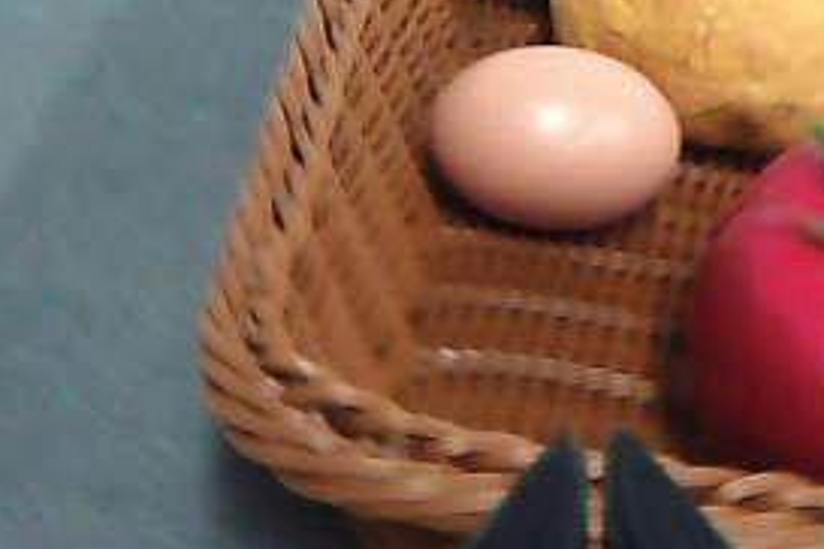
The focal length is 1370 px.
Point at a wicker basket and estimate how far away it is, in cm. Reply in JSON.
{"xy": [396, 348], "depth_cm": 28.1}
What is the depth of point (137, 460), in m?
0.26
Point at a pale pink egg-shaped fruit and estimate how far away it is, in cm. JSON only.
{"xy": [556, 137], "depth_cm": 30.7}
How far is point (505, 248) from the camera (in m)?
0.32
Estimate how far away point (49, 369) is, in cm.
27.5
